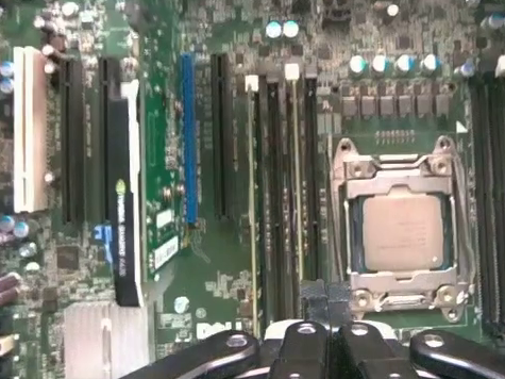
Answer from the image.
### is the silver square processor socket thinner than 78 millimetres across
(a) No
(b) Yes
b

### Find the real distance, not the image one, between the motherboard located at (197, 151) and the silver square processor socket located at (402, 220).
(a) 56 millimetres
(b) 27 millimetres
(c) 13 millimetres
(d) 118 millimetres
d

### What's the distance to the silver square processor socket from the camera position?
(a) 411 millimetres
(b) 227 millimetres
b

